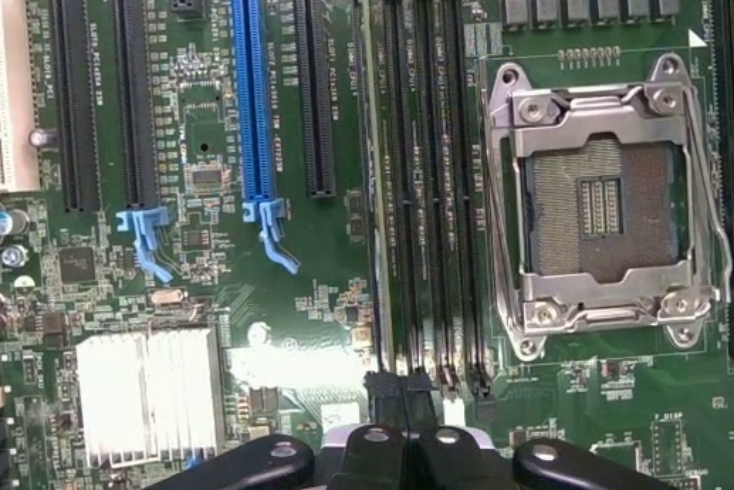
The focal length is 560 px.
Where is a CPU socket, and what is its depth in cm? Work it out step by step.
Pixel: (602, 212)
Opposite edges: (597, 87), (614, 327)
Apparent size = √((614 − 597)² + (327 − 87)²) = 241 px
True size ≈ 8.2 cm
Depth = focal length × true size ÷ apparent size = 560 × 8.2 ÷ 241 = 19.1 cm
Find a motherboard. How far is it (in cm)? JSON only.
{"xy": [296, 120], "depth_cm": 19.3}
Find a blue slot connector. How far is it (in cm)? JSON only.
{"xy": [264, 209], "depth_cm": 18.1}
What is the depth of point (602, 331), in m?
0.196
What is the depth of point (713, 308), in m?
0.196
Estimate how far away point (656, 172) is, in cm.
19.2
